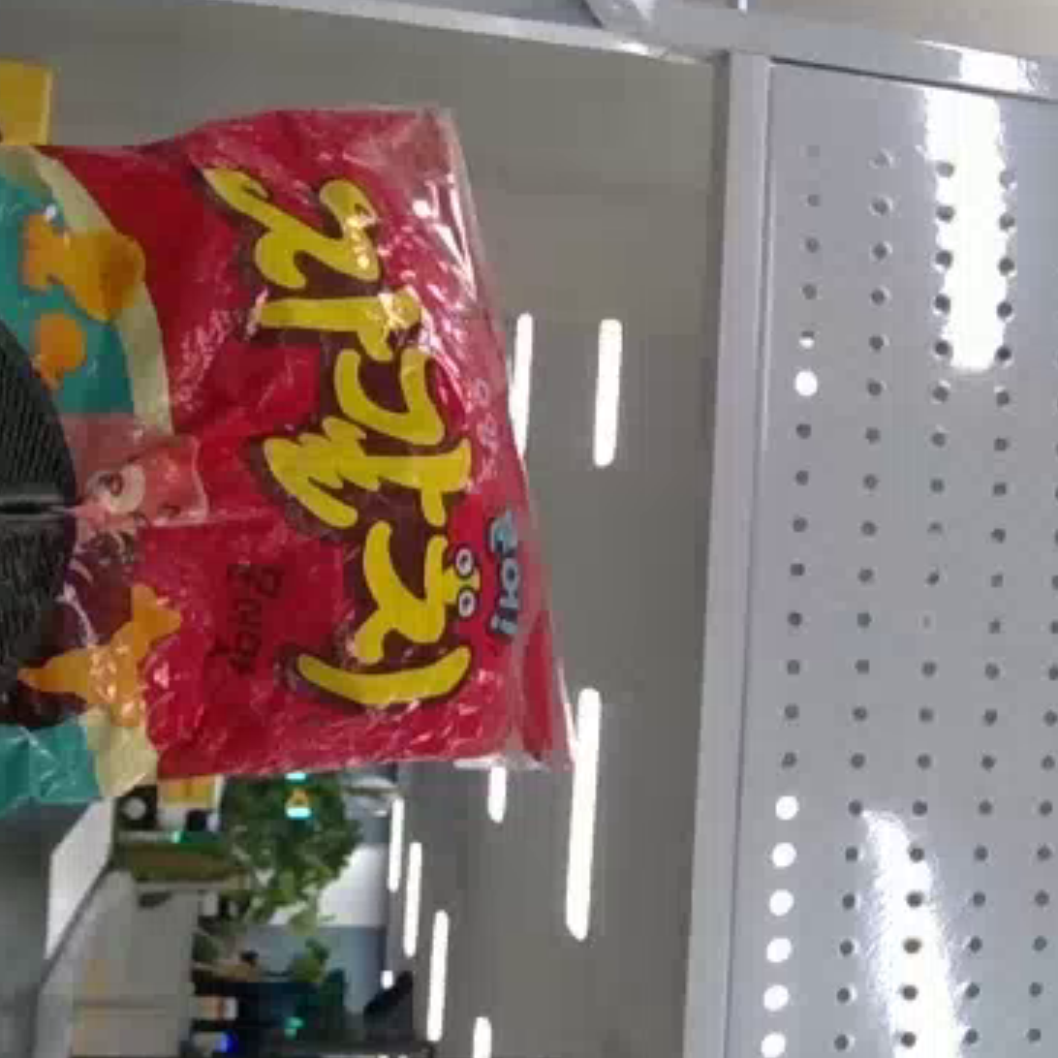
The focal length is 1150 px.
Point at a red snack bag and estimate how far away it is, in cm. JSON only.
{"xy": [315, 568], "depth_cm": 22.1}
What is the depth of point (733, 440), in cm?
38.6
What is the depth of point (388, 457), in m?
0.23
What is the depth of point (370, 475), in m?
0.23
